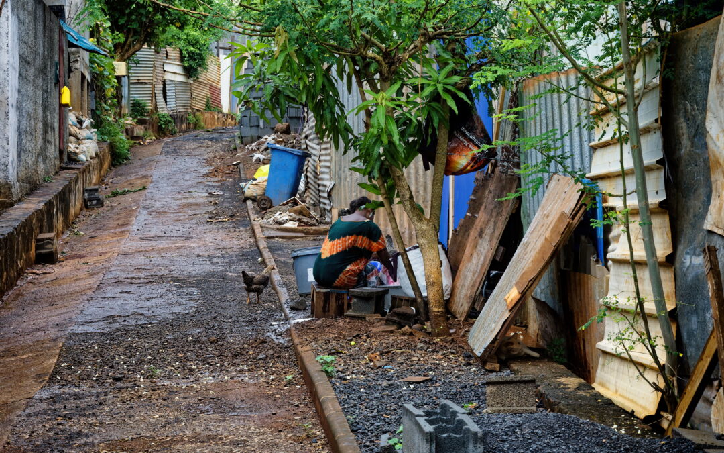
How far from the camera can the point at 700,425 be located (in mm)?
3691

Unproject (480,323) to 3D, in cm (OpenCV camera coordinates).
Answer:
(98, 79, 584)

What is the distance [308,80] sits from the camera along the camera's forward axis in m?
6.58

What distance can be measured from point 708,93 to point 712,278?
940 millimetres

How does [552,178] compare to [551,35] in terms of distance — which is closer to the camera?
[551,35]

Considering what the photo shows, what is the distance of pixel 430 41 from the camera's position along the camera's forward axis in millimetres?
6332

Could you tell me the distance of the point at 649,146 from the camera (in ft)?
13.6

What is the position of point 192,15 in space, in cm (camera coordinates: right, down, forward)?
(-158, -197, 663)

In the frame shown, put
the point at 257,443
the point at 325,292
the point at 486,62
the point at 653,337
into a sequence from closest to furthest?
1. the point at 653,337
2. the point at 257,443
3. the point at 486,62
4. the point at 325,292

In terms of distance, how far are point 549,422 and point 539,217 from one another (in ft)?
6.54

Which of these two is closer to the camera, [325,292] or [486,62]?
[486,62]

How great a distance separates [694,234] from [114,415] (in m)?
4.21

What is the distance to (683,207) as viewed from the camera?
3920 mm

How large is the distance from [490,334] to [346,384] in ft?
3.79

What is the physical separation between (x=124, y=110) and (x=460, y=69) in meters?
27.1

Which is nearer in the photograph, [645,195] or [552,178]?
[645,195]

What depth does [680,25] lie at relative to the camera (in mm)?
3811

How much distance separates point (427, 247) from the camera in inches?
259

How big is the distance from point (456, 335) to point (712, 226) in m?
3.26

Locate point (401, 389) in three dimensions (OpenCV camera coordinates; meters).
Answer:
(0.29, 1.18, 5.14)

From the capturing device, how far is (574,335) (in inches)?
237

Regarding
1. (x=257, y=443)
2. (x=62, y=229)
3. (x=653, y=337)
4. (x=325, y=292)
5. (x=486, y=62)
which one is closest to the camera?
(x=653, y=337)

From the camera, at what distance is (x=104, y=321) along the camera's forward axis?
831 cm
